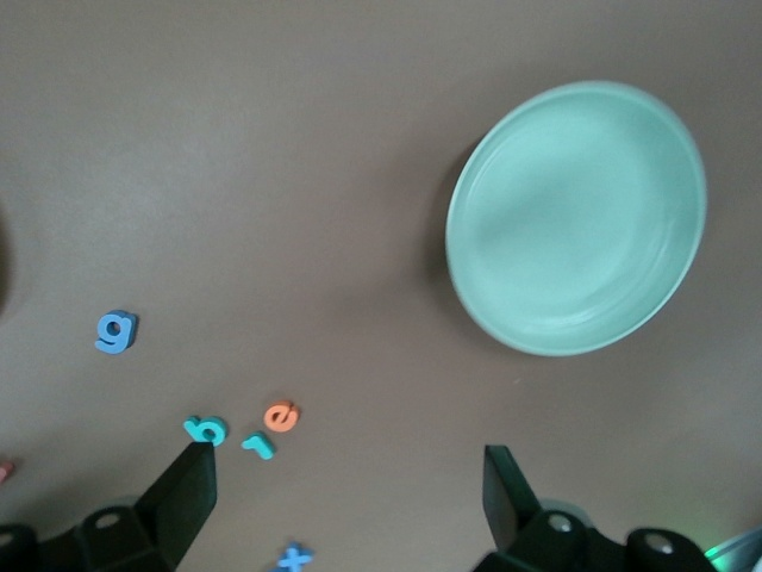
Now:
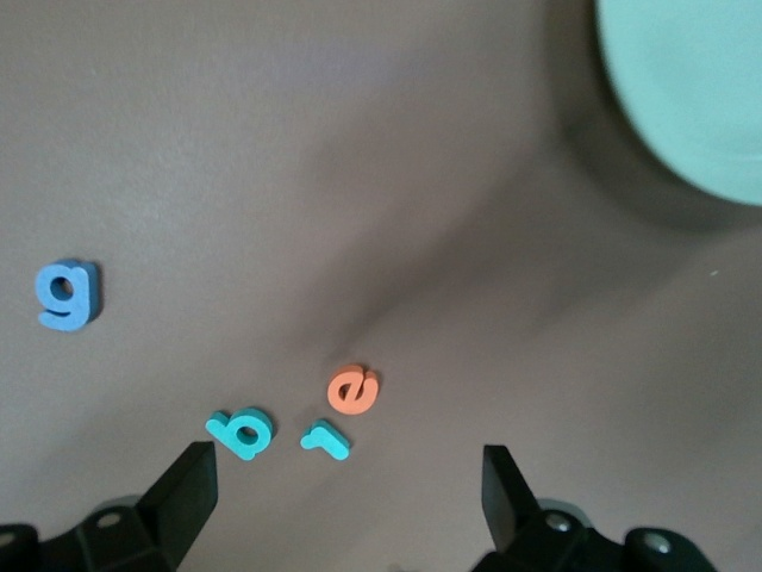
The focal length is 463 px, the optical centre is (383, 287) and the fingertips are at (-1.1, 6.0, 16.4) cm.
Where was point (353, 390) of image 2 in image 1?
[281, 416]
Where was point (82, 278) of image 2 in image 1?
[127, 324]
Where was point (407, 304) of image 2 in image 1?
[324, 369]
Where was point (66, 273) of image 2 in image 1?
[118, 320]
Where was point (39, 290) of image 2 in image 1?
[99, 327]
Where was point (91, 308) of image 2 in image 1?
[128, 341]
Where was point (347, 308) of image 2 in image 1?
[285, 365]
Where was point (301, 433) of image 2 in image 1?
[244, 438]
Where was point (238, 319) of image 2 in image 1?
[217, 361]
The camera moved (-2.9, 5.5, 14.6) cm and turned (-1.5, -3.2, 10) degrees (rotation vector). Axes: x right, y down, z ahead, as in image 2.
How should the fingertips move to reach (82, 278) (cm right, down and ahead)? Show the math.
In image 1: (127, 324)
Lens distortion: small
Corrected for the turn = (127, 324) rotated by (1.5, 3.2, -10) degrees = (169, 351)
Parallax in x = 169 - 82 = 87 px
Pixels from centre = 169 - 383 = -214 px
Depth = (focal length · move right - pixels from centre · move ahead) / parallax = (463 · (-2.9) - (-214) · 14.6) / 87 = (-1342.7 - (-3124.4)) / 87 = 1781.7 / 87 = 20.5 cm
Right of the camera ≈ -13.5 cm
Down from the camera ≈ -0.4 cm
From the fingertips = (right, down, depth) - fingertips = (-13.5, -0.4, 20.5) - (-1.1, 6.0, 16.4) = (-12.4, -6.4, 4.1) cm
Between the fingers? no
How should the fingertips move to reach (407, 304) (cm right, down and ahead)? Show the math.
In image 1: (324, 369)
Lens distortion: small
Corrected for the turn = (324, 369) rotated by (1.5, 3.2, -10) degrees = (364, 363)
Parallax in y = 363 - 304 = 59 px
Pixels from centre = 363 - 287 = 76 px
Depth = (focal length · move down - pixels from centre · move ahead) / parallax = (463 · 5.5 - 76 · 14.6) / 59 = (2546.5 - 1109.6) / 59 = 1436.9 / 59 = 24.4 cm
Right of the camera = (x - centre x) · depth / focal length = (407 - 383) · 24.4 / 463 = 1.3 cm
Down from the camera = (y - centre y) · depth / focal length = (304 - 287) · 24.4 / 463 = 0.9 cm
From the fingertips = (right, down, depth) - fingertips = (1.3, 0.9, 24.4) - (-1.1, 6.0, 16.4) = (2.4, -5.1, 8.0) cm
Between the fingers? no
